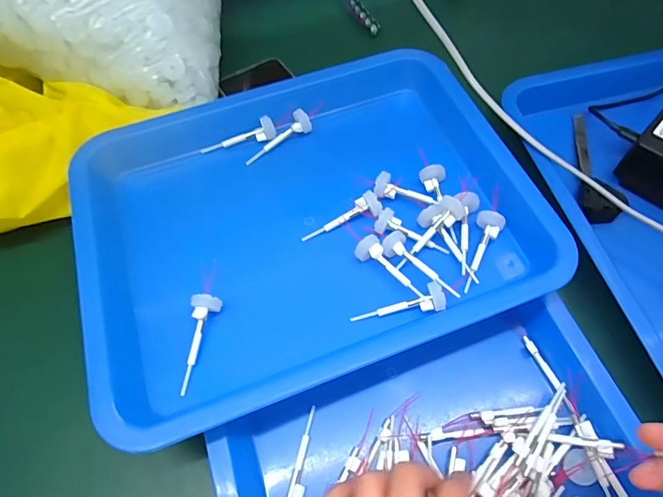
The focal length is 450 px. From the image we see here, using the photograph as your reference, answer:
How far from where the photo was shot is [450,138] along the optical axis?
37.9 centimetres

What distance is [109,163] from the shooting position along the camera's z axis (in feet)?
1.22

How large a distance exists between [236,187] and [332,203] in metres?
0.09

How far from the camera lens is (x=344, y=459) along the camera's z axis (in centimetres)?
30.3

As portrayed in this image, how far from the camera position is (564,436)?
0.29 m

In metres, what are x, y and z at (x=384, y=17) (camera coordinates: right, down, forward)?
(0.063, -0.272, 0.522)

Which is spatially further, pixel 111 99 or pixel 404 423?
pixel 111 99

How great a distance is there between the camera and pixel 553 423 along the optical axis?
28.9 cm

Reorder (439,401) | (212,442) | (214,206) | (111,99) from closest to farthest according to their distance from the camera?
(212,442)
(439,401)
(214,206)
(111,99)

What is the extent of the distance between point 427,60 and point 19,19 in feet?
1.13

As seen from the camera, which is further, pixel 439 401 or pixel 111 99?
pixel 111 99

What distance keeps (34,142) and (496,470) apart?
43.4 cm

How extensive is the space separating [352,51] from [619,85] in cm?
28.5

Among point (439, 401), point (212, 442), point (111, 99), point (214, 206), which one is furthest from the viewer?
point (111, 99)

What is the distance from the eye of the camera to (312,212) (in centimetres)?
36.6

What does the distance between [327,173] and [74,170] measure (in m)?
0.20

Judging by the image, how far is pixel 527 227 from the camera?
32.3cm

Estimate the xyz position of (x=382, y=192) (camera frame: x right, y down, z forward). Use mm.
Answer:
(42, -45, 357)

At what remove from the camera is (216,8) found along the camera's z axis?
46.1cm

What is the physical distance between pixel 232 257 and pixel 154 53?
0.21 metres

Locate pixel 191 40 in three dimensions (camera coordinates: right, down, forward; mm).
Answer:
(-131, -197, 428)

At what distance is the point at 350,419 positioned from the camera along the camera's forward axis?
0.32 meters
